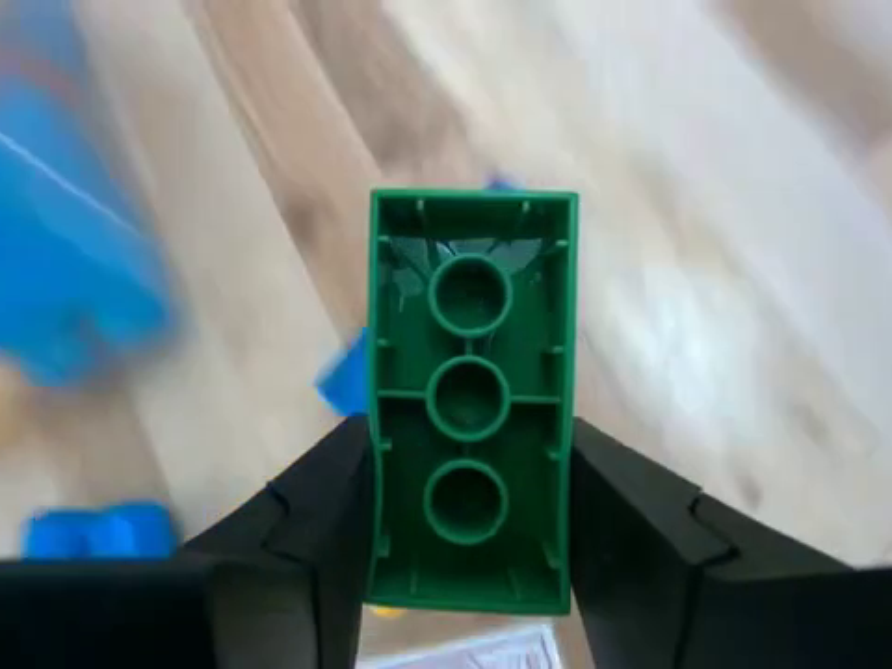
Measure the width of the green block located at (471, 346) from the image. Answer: 3.1 centimeters
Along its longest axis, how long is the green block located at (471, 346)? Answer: 6.5 centimeters
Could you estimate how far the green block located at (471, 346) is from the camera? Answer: 9.6 centimeters
